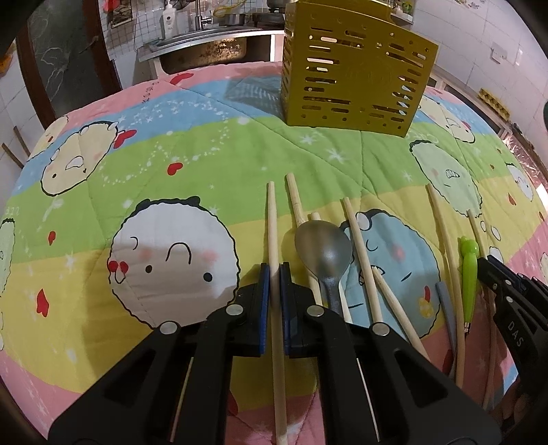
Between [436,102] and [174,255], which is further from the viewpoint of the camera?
[436,102]

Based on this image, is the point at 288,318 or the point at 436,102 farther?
the point at 436,102

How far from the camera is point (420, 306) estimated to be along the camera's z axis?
10.7 cm

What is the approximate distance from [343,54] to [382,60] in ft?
0.133

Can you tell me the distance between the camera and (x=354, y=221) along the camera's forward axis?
0.449 ft

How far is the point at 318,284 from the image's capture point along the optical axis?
117 millimetres

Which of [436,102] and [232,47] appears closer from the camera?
[436,102]

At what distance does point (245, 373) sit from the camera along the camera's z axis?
89 mm

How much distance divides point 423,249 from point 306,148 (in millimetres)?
129

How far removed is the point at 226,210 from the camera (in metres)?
0.143

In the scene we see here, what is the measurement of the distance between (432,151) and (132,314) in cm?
33.0

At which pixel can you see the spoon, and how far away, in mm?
[324,246], 122 mm

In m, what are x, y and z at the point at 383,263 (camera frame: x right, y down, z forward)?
(0.072, 0.030, 0.124)

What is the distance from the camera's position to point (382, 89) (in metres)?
0.164

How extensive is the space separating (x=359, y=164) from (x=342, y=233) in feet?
0.260

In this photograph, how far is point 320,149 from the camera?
0.179 m

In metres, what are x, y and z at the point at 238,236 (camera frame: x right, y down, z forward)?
(-0.023, 0.012, 0.133)

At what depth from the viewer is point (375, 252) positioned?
129 millimetres
